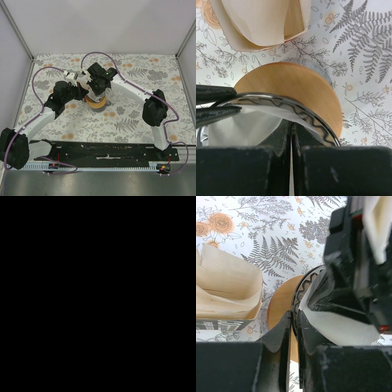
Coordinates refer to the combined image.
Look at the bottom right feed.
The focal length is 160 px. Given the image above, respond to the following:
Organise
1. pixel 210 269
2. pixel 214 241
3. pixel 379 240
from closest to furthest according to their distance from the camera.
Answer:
1. pixel 379 240
2. pixel 210 269
3. pixel 214 241

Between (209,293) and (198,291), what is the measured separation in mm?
93

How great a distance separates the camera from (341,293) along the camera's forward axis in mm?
137

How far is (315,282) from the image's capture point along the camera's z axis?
161 mm

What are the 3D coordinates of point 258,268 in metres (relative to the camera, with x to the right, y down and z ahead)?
(-0.040, -0.028, 0.179)

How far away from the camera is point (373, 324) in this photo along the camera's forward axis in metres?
0.123

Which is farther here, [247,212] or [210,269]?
[247,212]

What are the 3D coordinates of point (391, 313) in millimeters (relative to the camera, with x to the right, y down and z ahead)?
(61, 12, 98)

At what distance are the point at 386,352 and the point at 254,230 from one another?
35.7cm

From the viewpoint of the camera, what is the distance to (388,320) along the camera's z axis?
4.30 inches

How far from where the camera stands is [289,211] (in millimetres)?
395

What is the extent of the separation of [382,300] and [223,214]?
0.343 metres

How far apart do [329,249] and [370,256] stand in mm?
24

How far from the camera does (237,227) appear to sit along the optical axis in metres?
0.325

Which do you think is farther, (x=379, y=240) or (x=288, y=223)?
(x=288, y=223)

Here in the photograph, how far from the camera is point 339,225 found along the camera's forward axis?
100 mm

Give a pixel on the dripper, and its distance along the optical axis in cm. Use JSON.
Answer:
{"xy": [304, 288], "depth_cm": 15.8}

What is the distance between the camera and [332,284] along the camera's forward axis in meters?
0.112
